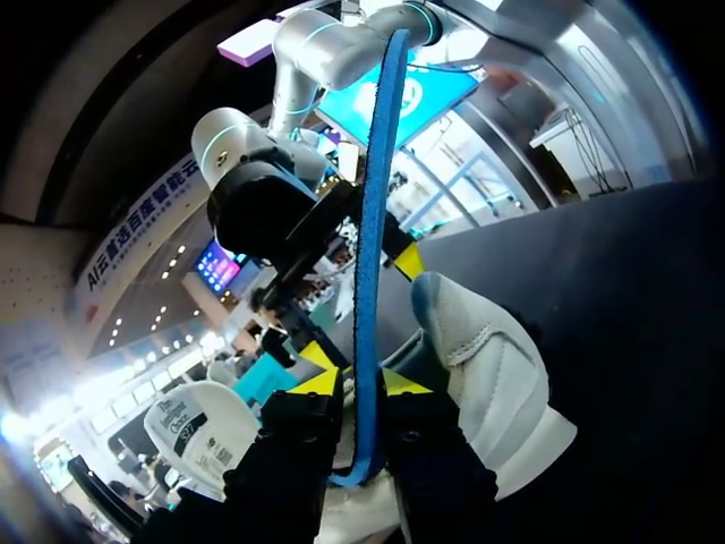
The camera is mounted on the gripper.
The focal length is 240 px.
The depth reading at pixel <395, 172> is 111.9 inches.
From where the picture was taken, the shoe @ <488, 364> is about 3.3 inches away.
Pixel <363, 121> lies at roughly 52.1 inches from the camera.
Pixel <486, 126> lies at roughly 54.2 inches from the camera.
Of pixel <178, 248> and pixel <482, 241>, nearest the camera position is pixel <482, 241>.
